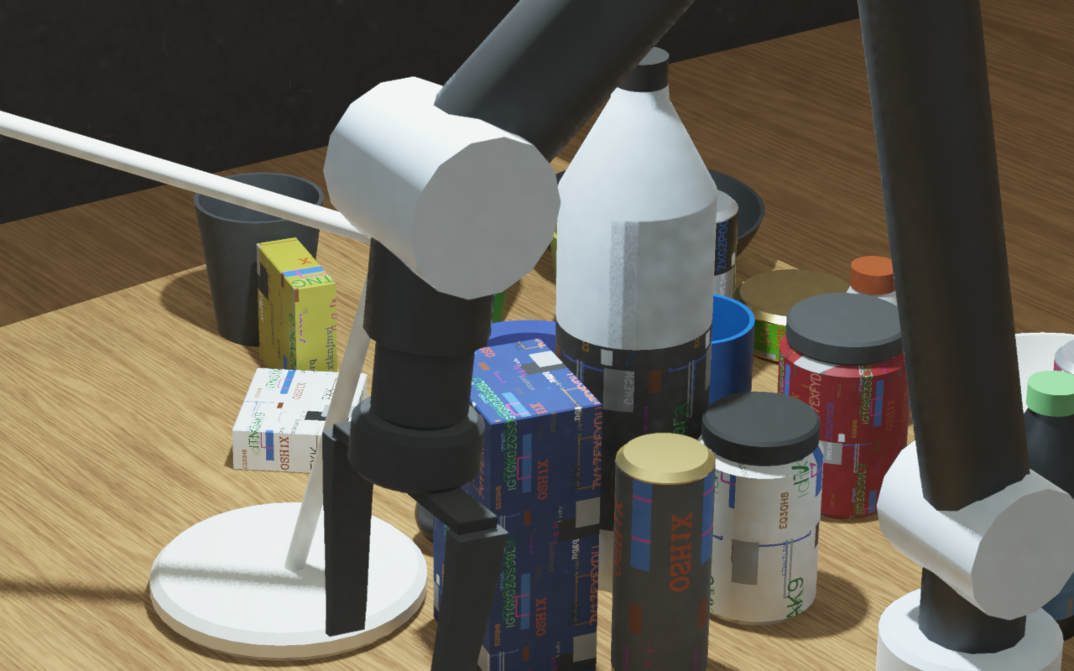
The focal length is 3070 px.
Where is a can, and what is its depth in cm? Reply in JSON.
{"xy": [662, 553], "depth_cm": 161.8}
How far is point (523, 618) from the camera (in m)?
1.643
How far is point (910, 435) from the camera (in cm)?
193.2
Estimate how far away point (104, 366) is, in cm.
200.8
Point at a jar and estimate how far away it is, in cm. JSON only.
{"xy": [849, 392], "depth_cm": 179.0}
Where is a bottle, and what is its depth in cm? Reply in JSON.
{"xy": [637, 274], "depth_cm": 166.5}
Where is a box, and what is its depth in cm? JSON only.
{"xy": [285, 418], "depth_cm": 188.2}
